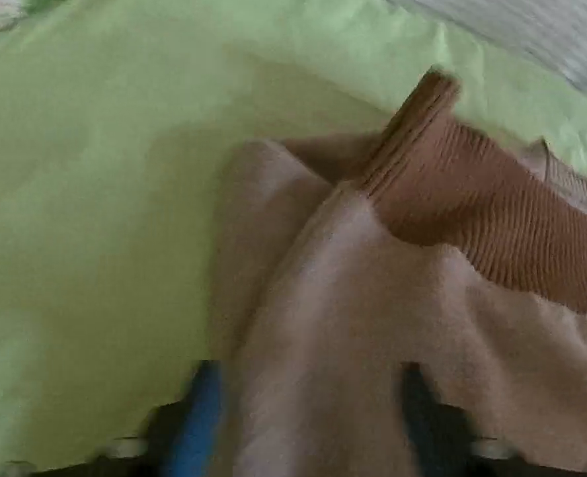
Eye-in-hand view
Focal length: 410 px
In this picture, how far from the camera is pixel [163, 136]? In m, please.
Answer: approx. 0.193 metres
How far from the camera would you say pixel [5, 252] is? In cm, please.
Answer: approx. 14.9 centimetres
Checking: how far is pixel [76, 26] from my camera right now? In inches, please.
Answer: approx. 8.9 inches
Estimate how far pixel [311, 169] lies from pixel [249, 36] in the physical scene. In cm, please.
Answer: approx. 11.5 centimetres
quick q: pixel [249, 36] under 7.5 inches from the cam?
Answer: no
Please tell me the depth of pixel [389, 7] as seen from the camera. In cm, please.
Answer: approx. 27.3 centimetres
